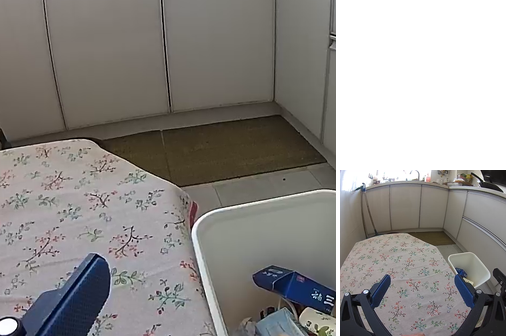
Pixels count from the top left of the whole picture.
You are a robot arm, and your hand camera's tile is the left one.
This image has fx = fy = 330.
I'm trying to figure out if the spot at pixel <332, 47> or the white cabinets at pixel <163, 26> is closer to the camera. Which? spot at pixel <332, 47>
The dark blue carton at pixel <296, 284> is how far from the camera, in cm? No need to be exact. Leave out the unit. 41
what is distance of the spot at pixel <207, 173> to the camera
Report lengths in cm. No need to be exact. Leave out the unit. 98
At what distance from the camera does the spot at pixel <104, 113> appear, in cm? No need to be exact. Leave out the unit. 119
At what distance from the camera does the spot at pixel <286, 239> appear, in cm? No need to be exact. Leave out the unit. 43
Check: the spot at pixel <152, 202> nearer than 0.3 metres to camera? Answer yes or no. No
